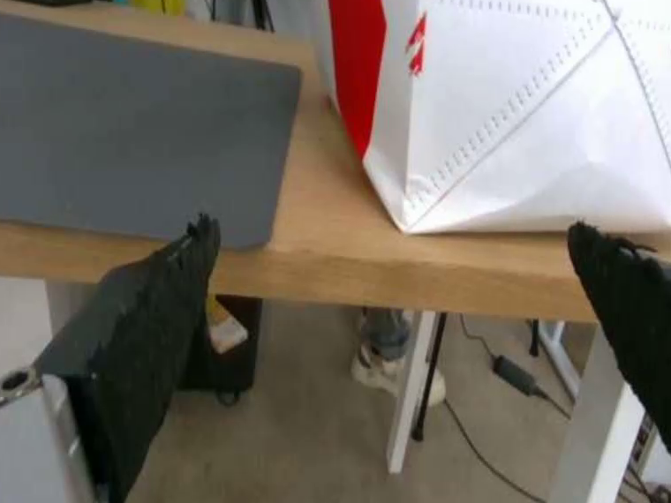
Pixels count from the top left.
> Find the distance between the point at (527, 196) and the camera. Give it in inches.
Around 8.7in.
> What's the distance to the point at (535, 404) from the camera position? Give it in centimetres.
Looks like 132.9cm.
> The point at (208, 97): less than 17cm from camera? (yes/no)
No
